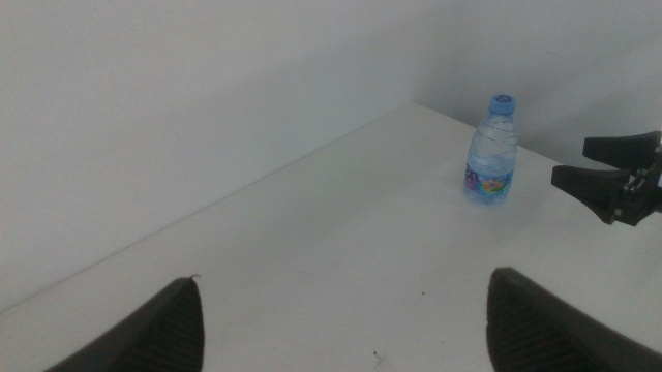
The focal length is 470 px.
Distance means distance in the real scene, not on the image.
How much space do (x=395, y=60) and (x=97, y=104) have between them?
53.8 cm

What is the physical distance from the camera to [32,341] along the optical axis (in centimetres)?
56.5

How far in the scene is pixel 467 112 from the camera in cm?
107.3

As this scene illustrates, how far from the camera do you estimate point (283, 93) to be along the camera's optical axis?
0.747m

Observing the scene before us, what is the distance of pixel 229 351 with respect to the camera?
539mm

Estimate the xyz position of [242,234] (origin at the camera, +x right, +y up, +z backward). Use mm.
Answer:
(-132, -71, -702)

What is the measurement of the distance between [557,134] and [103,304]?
83.3 centimetres

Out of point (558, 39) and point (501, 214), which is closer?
point (501, 214)

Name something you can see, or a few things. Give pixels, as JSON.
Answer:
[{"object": "water bottle", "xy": [491, 151]}]

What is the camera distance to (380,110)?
92.7cm

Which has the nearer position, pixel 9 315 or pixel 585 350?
pixel 585 350

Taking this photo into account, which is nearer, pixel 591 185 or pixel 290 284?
pixel 591 185

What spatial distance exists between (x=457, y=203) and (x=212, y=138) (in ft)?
1.240

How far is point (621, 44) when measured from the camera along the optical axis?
739mm

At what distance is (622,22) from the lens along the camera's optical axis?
72.2 cm

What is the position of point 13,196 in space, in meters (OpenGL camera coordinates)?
(-0.366, -0.012, -0.544)

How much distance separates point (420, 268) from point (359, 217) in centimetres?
13.3

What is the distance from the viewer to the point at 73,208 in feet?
1.978
